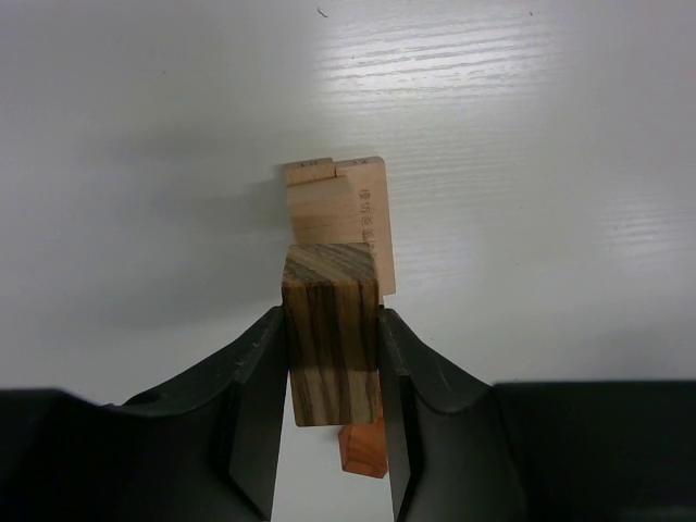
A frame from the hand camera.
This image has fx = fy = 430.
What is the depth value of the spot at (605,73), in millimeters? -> 217 mm
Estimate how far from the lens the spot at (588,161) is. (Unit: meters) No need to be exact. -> 0.24 m
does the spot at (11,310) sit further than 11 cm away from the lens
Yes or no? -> yes
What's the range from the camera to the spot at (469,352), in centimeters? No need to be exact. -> 28 cm
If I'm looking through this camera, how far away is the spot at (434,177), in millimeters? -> 229 mm
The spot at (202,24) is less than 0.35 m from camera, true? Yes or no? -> yes
